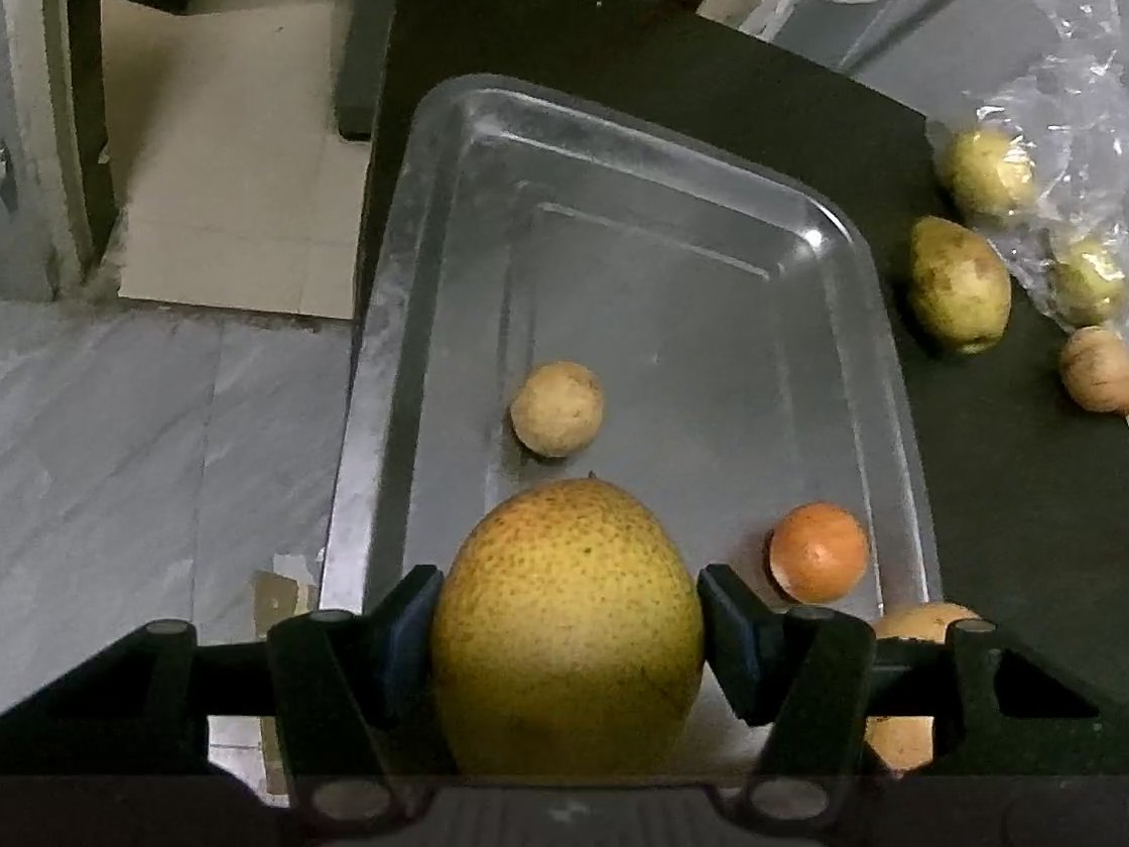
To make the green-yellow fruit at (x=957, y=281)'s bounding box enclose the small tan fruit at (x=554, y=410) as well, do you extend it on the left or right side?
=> left
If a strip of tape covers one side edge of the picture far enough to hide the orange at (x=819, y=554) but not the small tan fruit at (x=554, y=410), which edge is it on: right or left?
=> right
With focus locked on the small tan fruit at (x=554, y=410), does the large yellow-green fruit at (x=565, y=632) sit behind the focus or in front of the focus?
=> in front of the focus
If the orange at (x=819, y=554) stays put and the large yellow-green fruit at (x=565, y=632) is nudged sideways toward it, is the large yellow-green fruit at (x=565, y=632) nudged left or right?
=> right
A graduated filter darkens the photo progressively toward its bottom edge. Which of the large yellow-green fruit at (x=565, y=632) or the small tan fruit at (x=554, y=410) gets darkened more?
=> the large yellow-green fruit
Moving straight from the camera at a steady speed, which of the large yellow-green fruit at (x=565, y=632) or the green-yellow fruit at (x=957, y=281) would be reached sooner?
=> the large yellow-green fruit
